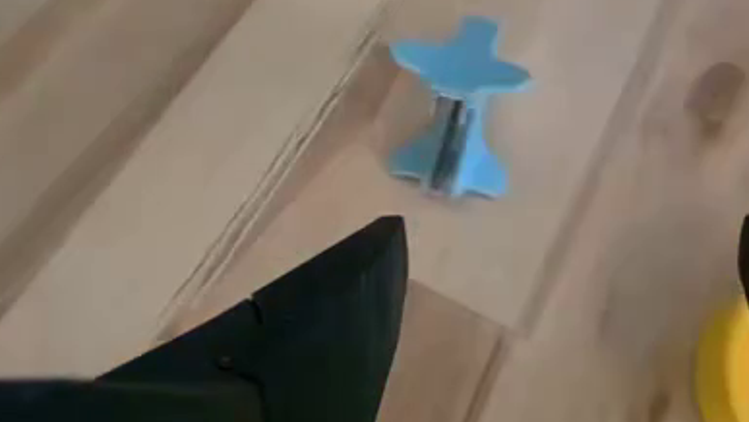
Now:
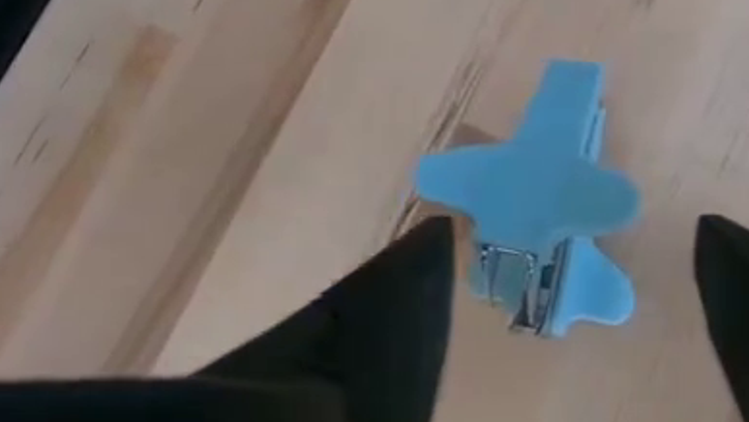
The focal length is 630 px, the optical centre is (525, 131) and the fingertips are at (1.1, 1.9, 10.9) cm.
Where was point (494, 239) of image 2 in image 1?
[442, 88]
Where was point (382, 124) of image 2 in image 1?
[315, 37]
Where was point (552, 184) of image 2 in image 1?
[478, 64]
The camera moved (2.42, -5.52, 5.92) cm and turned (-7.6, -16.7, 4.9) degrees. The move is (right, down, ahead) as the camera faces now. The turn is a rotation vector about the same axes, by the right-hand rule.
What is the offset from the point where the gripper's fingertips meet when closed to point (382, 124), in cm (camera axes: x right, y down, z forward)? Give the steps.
Same point in image 1: (315, 37)
Lens distortion: small
With the camera's turn undone = (315, 37) rotated by (7.6, 16.7, -4.9) degrees = (493, -33)
Disparity in y = -33 - 124 = -157 px
Pixels from centre = -33 - 131 = -164 px
Depth = (focal length × move down - pixels from centre × move ahead) / disparity = (630 × (-5.52) - (-164) × 5.92) / (-157) = (-3477.6 - (-970.88)) / (-157) = -2506.72 / (-157) = 16.0 cm
Right of the camera = (x - centre x) × depth / focal length = (382 - 525) × 16.0 / 630 = -3.6 cm
Down from the camera = (y - centre y) × depth / focal length = (124 - 131) × 16.0 / 630 = -0.2 cm
From the fingertips = (right, down, depth) - fingertips = (-3.6, -0.2, 16.0) - (1.1, 1.9, 10.9) = (-4.7, -2.1, 5.1) cm
Between the fingers? no
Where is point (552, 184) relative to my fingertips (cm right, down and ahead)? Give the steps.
Same point in image 1: (478, 64)
Lens distortion: small
With the camera's turn undone = (478, 64) rotated by (7.6, 16.7, -4.9) degrees = (655, -29)
Disparity in y = -29 - 184 = -213 px
Pixels from centre = -29 - 131 = -160 px
Depth = (focal length × move down - pixels from centre × move ahead) / disparity = (630 × (-5.52) - (-160) × 5.92) / (-213) = (-3477.6 - (-947.2)) / (-213) = -2530.4 / (-213) = 11.9 cm
Right of the camera = (x - centre x) × depth / focal length = (552 - 525) × 11.9 / 630 = 0.5 cm
Down from the camera = (y - centre y) × depth / focal length = (184 - 131) × 11.9 / 630 = 1.0 cm
From the fingertips = (right, down, depth) - fingertips = (0.5, 1.0, 11.9) - (1.1, 1.9, 10.9) = (-0.6, -0.9, 1.0) cm
Between the fingers? maybe
